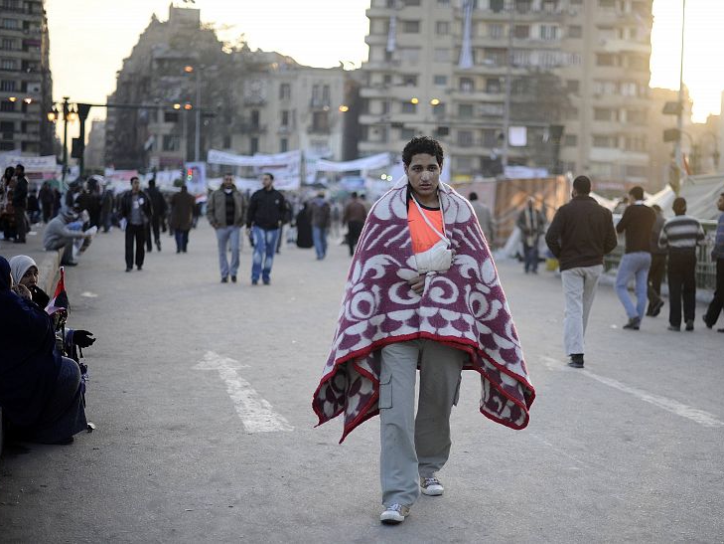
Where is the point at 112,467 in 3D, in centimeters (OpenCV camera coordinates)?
(-135, 106, 572)

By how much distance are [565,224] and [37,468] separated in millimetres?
6133

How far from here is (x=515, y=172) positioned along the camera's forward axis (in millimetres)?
62190

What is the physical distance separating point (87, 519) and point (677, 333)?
10.3m

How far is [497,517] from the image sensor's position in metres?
4.96

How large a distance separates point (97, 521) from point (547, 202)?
27927 millimetres

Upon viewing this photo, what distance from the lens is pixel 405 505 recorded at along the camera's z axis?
477 centimetres

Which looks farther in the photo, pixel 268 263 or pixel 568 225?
pixel 268 263

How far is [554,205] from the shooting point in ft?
104

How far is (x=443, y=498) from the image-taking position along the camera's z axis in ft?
17.3

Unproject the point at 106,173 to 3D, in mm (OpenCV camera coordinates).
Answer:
(-16162, -6226, 66888)

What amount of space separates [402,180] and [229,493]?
1.77 metres

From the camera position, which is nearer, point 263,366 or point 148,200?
point 263,366

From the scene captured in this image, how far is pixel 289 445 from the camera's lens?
6.33 meters

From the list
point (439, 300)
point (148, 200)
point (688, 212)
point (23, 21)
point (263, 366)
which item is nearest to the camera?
point (439, 300)

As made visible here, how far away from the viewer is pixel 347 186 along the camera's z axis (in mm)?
68995

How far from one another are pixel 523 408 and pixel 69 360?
2731 millimetres

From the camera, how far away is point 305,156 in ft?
237

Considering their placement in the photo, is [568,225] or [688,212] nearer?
[568,225]

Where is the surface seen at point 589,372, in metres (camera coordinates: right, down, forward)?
(2.09, 0.92, 9.75)

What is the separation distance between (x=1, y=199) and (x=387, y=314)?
22682 millimetres

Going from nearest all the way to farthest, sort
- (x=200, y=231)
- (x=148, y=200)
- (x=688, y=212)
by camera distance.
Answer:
(x=148, y=200), (x=688, y=212), (x=200, y=231)

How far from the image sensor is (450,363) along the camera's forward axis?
498 centimetres
